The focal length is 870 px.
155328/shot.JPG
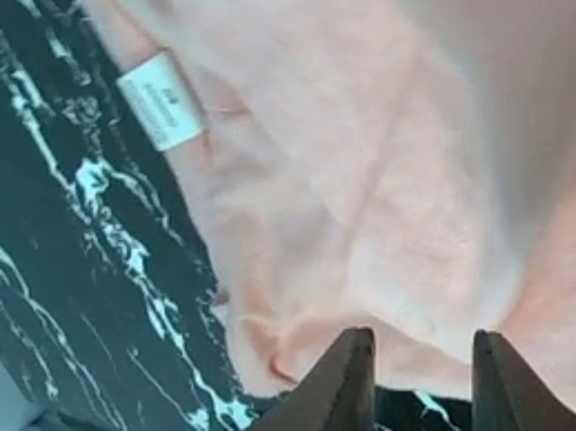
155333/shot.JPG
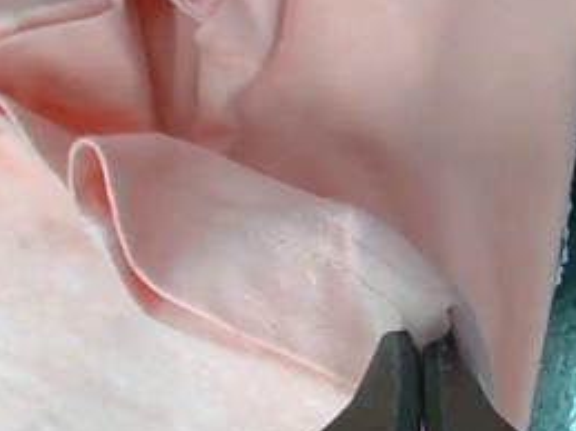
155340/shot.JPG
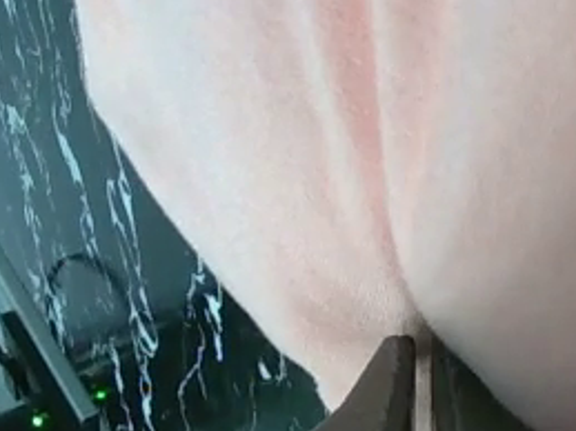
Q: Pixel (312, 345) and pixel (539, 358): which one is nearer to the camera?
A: pixel (539, 358)
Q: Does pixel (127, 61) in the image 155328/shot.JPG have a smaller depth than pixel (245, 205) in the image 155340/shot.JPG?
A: no
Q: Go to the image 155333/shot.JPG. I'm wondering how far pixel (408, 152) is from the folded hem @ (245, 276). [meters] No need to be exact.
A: 0.06
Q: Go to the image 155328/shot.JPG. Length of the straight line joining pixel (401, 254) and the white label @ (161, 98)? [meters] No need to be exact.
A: 0.09
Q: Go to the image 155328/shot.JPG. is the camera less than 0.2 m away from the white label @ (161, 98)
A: no
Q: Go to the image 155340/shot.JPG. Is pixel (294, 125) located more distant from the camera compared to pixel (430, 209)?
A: yes
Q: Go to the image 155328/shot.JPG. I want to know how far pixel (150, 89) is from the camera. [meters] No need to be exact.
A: 0.27
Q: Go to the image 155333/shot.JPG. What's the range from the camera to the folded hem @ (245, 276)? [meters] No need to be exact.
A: 0.16
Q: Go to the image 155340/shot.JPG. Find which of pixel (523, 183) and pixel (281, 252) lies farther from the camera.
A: pixel (281, 252)
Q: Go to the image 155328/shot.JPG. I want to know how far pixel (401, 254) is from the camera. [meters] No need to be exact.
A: 0.22
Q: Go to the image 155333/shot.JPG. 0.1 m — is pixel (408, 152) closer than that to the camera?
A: no
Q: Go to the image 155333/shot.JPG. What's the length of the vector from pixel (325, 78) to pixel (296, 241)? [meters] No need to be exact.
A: 0.07
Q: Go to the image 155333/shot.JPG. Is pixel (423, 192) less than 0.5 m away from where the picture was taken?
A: yes
